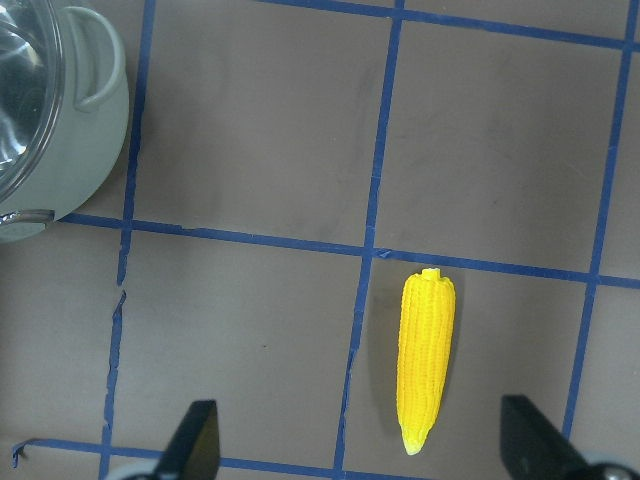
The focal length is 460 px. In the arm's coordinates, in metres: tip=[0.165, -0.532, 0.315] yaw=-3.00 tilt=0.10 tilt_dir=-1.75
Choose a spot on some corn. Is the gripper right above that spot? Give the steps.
Corn: at (427, 361)
Going straight down, the gripper lands at: (327, 295)
Gap right in the picture ≈ 0.093 m
Gap up in the picture ≈ -0.060 m
Picture right, in the arm's axes = (cos(yaw), sin(yaw)) = (cos(-3.00), sin(-3.00)) = (-0.990, -0.141)
Picture up, in the arm's axes = (-sin(yaw), cos(yaw)) = (0.141, -0.990)
Move = gap right * picture right + gap up * picture up = 0.093 * (-0.990, -0.141) + (-0.060) * (0.141, -0.990) = (-0.101, 0.046) m
Goal = tip + move = (0.165, -0.532) + (-0.101, 0.046) = (0.064, -0.486) m
Length of the move = sqrt((-0.101)^2 + 0.046^2) = 0.111 m
Lined up (within 0.02 m)? 0.111 >= 0.02, so no
